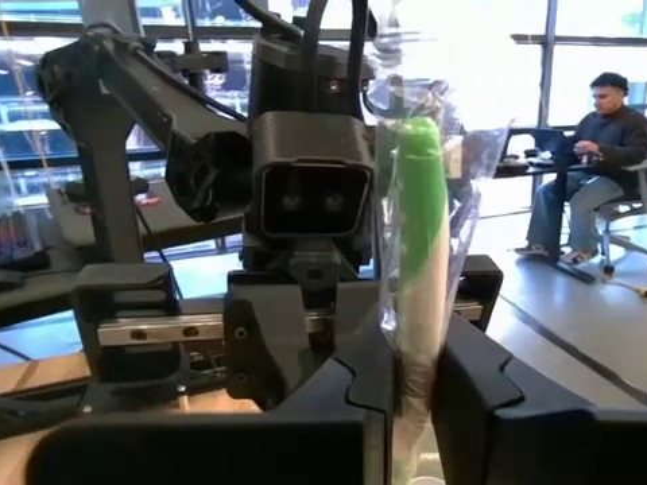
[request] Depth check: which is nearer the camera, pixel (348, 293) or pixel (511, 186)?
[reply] Pixel (348, 293)
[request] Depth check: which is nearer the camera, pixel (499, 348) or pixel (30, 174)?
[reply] Pixel (499, 348)
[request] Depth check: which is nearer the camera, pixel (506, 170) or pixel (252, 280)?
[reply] Pixel (252, 280)
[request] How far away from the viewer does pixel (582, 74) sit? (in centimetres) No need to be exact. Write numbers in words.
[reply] Three hundred eighty-six centimetres
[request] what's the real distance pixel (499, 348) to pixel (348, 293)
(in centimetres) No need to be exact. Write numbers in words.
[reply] Eleven centimetres
